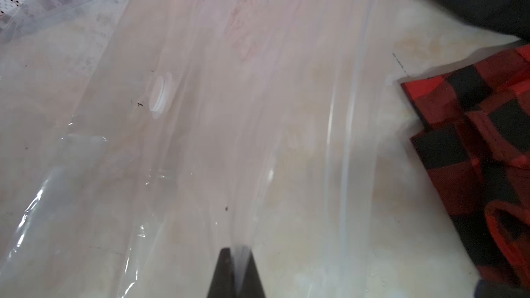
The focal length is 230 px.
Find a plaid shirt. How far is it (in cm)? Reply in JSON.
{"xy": [484, 145], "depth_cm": 20.8}
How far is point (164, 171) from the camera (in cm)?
27.0
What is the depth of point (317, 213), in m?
0.235
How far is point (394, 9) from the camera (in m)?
0.282
